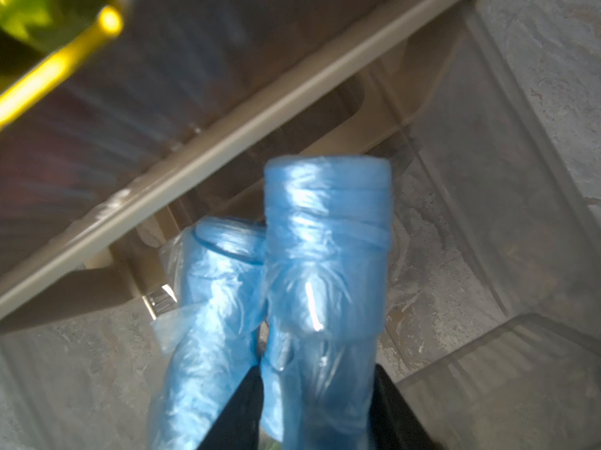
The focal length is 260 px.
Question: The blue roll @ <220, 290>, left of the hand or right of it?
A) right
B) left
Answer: B

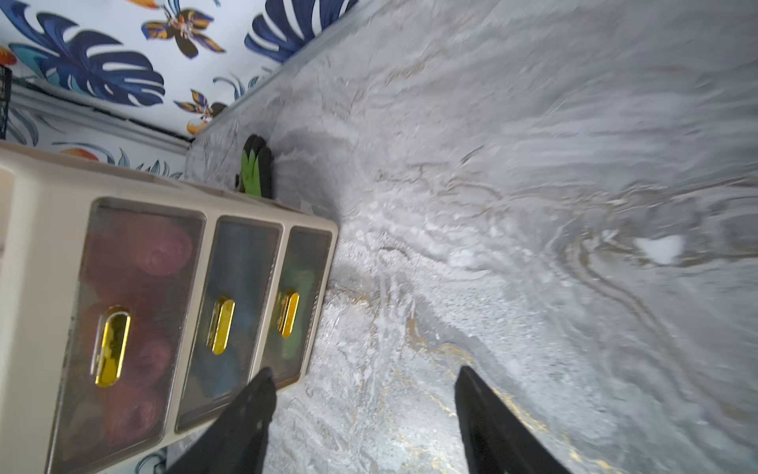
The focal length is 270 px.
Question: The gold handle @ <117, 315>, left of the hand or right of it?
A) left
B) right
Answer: A

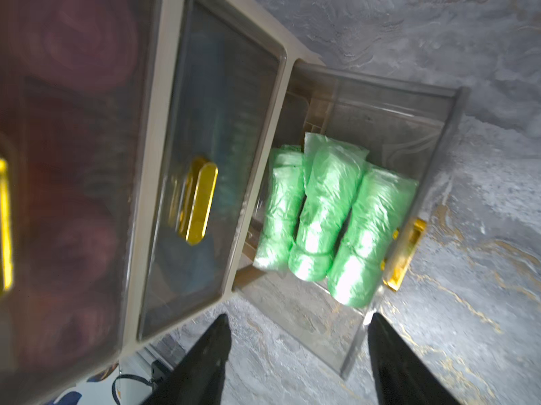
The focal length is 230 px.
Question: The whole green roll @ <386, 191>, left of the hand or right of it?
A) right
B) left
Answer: A

